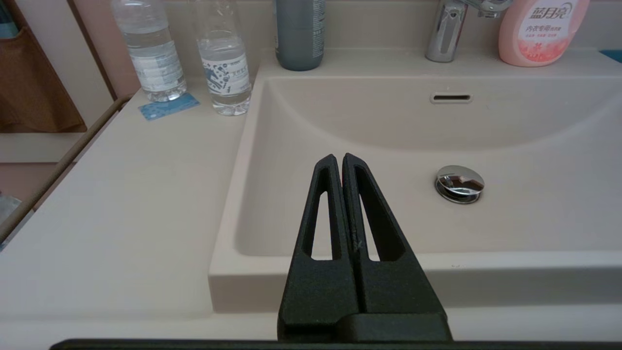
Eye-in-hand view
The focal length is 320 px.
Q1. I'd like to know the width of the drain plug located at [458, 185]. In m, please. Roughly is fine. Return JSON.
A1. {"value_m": 0.06}

